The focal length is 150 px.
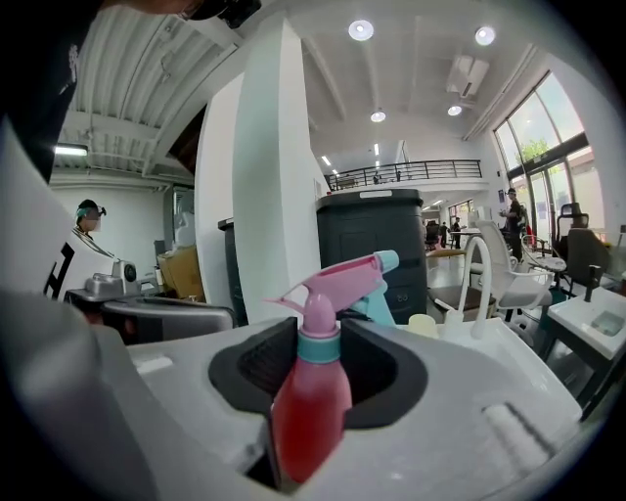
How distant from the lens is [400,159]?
511.6 centimetres

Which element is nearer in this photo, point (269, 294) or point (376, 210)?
point (269, 294)

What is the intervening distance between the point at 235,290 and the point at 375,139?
21.339ft

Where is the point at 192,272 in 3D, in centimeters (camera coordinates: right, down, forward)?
(-106.1, 20.8, 105.8)

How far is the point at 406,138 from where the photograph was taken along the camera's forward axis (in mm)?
4305

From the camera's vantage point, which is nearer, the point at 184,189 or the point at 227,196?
the point at 227,196

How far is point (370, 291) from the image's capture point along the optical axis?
10.5cm

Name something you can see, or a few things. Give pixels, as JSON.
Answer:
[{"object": "spray bottle", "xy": [311, 411]}]

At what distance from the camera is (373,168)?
5.344m

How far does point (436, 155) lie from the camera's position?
4.071 m

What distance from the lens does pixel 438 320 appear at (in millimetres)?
614

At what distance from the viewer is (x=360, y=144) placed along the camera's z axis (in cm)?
497.6

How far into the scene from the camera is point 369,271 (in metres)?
0.107

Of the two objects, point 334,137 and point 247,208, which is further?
point 334,137

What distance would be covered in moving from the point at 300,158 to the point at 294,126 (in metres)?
0.126

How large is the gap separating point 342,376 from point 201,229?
1341mm

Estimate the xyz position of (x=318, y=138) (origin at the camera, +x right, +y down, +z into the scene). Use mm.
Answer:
(138, -4235, 4919)

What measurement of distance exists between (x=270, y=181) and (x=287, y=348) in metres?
0.410
